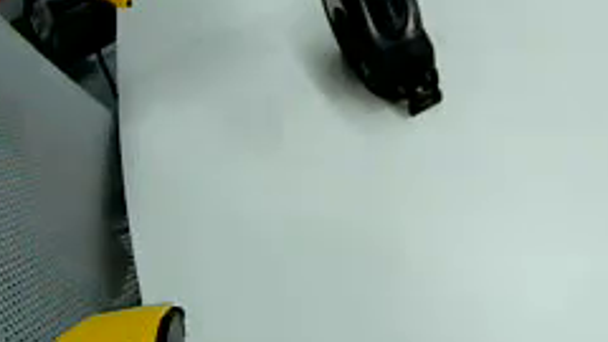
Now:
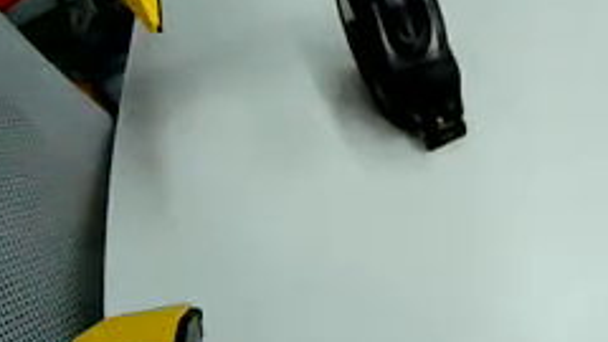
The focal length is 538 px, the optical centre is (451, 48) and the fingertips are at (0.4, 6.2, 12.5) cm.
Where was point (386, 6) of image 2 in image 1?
out of view
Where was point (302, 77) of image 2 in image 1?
[287, 60]
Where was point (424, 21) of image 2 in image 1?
[403, 6]
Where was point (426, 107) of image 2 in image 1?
[409, 80]
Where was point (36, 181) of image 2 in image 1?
[53, 176]
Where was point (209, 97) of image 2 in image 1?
[201, 85]
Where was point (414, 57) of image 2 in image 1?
[396, 37]
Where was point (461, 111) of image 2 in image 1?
[437, 81]
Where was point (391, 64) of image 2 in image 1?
[377, 45]
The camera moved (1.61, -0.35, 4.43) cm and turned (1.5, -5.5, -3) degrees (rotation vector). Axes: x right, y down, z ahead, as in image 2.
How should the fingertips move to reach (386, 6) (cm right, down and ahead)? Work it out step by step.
Match in image 1: out of view, so can't triangulate
Estimated depth: about 26.1 cm
Right of the camera = (x - centre x) * depth / focal length = (386 - 451) * 26.1 / 538 = -3.2 cm
Down from the camera = (y - centre y) * depth / focal length = (6 - 48) * 26.1 / 538 = -2.0 cm
From the fingertips = (right, down, depth) - fingertips = (-3.2, -2.0, 26.1) - (0.4, 6.2, 12.5) = (-3.6, -8.2, 13.6) cm
Would closing now pinch that exact spot? no
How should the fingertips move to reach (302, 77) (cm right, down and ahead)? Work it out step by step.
Match in image 1: (287, 60)
Lens distortion: small
With the camera's turn undone = (287, 60) rotated by (-1.5, 5.5, 3) degrees = (341, 67)
Shift in x = 341 - 302 = 39 px
Pixels from centre = 341 - 451 = -110 px
Depth = (focal length * move right - pixels from centre * move ahead) / shift = (538 * 1.61 - (-110) * 4.43) / 39 = (866.18 - (-487.3)) / 39 = 1353.48 / 39 = 34.7 cm
Right of the camera: about -9.9 cm
Down from the camera: about 1.9 cm
From the fingertips = (right, down, depth) - fingertips = (-9.9, 1.9, 34.7) - (0.4, 6.2, 12.5) = (-10.3, -4.3, 22.2) cm
Would closing now pinch that exact spot? no
